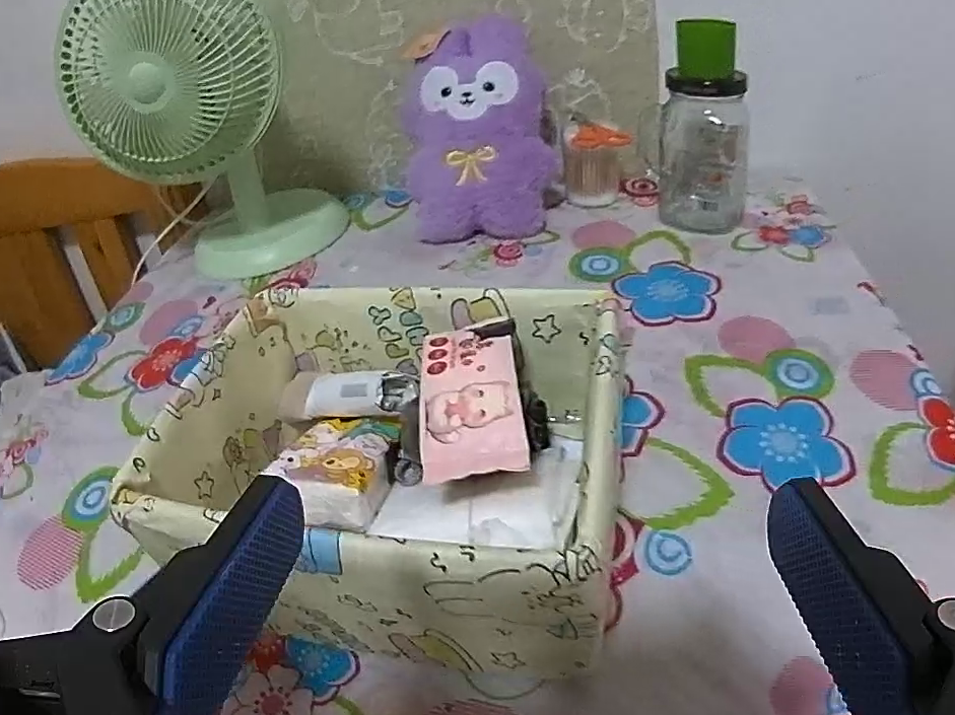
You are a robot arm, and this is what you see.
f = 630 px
Q1. Towing the green lid @ (704, 46) and the pink packet @ (474, 430) away from the lens together, is the green lid @ (704, 46) the trailing one?
A1. no

Q2. From a fixed spot the same distance from both, which of the pink packet @ (474, 430) or the purple plush toy @ (474, 100) would need more zoom to fill the frame?
A2. the pink packet

Q3. To wedge a folded napkin into the gap between the purple plush toy @ (474, 100) and the green desk fan @ (169, 50), which side of the green desk fan @ (169, 50) should it go against, from the camera's view: left or right?
A3. right

Q4. If a robot cleared objects in order of distance from the camera, farthest first, would the purple plush toy @ (474, 100) be cleared before the pink packet @ (474, 430)?
A4. yes

Q5. Would the test x < width / 2 evaluate to true for the green desk fan @ (169, 50)?
A5. yes

